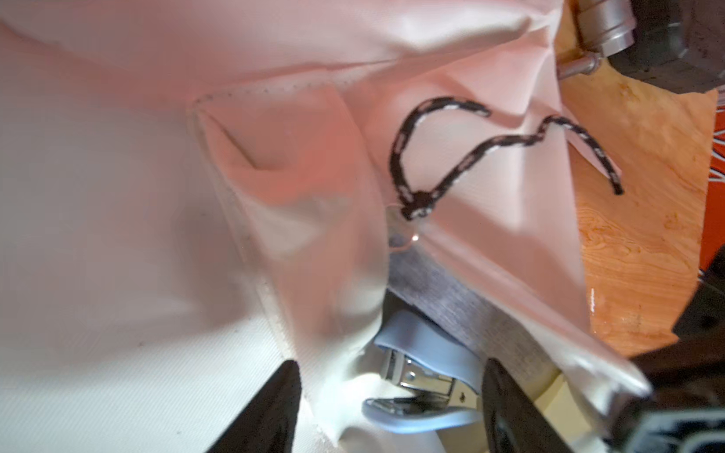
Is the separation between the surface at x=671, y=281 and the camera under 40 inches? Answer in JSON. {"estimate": true}
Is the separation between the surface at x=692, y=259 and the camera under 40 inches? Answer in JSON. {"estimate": true}
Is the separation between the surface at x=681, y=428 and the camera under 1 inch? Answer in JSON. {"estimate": false}
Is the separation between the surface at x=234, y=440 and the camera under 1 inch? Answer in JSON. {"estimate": false}
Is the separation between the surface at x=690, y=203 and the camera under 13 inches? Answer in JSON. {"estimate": false}
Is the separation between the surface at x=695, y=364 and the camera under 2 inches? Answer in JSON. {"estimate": false}
